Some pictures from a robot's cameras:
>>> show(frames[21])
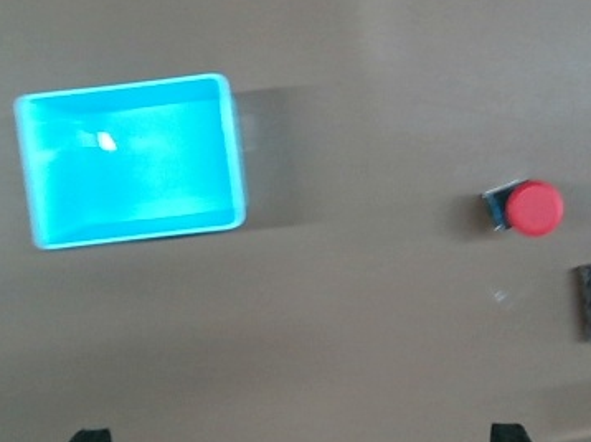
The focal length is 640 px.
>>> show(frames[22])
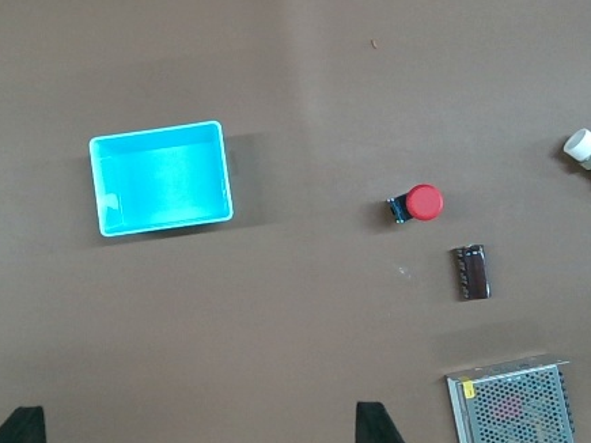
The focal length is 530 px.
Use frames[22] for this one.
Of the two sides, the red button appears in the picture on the right.
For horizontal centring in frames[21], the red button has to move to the left.
